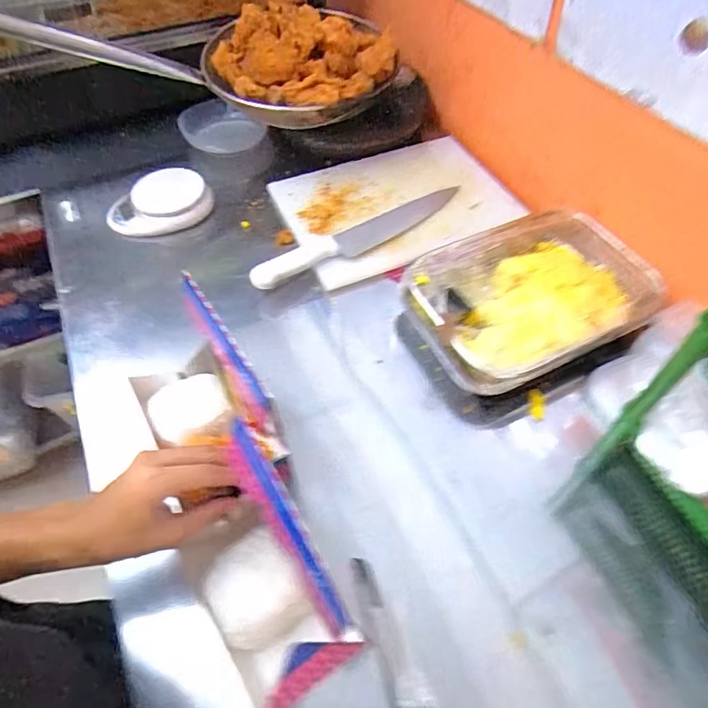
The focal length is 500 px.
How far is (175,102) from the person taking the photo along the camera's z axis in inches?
35.55

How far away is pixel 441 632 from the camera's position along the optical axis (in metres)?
1.23

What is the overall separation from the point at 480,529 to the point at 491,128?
93.6 centimetres

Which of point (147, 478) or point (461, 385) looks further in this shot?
point (461, 385)

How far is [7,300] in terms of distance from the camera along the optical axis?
1.08 m

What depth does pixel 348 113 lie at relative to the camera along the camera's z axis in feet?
2.45

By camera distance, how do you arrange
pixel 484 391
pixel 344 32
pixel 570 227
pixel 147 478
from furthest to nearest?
pixel 344 32 → pixel 570 227 → pixel 484 391 → pixel 147 478

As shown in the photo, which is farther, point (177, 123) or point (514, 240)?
point (177, 123)

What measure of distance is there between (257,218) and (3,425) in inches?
33.96

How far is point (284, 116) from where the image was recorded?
2.453 feet

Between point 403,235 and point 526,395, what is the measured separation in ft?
0.95

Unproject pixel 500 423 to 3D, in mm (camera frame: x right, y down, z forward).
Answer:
(189, 88, 640)

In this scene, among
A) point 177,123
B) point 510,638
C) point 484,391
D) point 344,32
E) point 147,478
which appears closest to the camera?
point 147,478

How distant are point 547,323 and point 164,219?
571mm

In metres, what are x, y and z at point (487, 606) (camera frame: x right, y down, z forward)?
(0.317, 0.596, 1.200)

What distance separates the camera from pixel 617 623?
1.02 m

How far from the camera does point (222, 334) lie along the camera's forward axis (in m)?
0.46

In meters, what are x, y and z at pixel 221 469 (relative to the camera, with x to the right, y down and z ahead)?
(-0.108, 0.094, 0.420)

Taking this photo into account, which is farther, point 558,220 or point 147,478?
point 558,220

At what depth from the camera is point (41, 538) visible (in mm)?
388

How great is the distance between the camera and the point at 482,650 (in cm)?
116.2

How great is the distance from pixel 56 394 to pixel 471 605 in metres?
1.09

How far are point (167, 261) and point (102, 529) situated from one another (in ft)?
1.52
